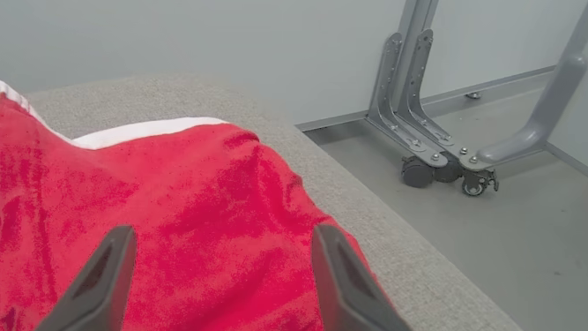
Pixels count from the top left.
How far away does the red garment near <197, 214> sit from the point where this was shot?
That's 0.166 m.
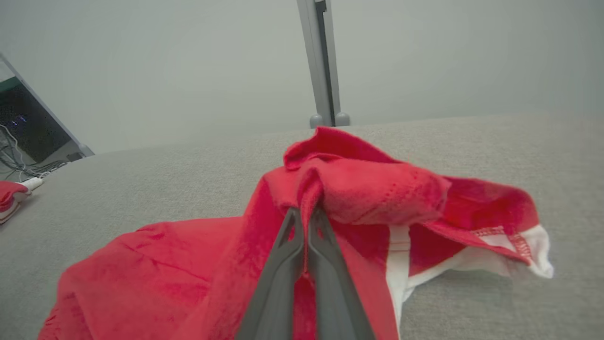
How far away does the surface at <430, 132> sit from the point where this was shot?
That's 0.275 m.
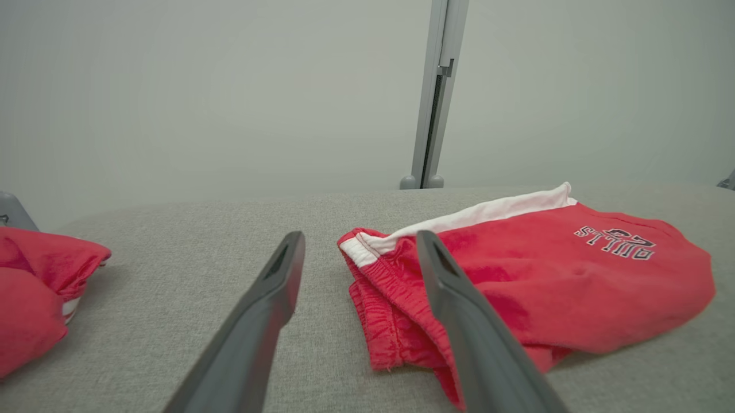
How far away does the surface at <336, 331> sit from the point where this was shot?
That's 0.186 m.
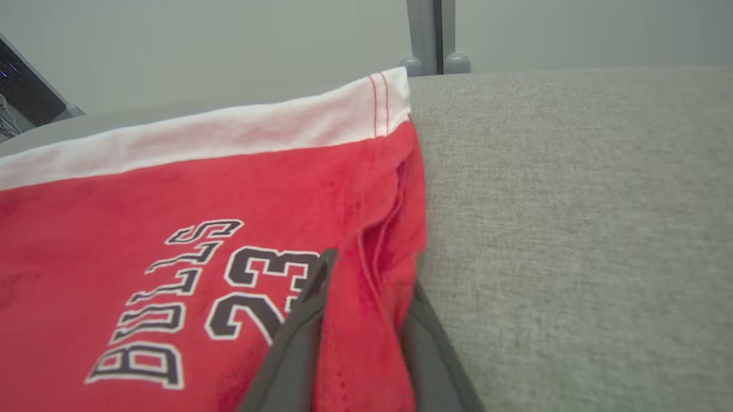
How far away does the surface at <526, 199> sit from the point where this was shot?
That's 0.108 m.
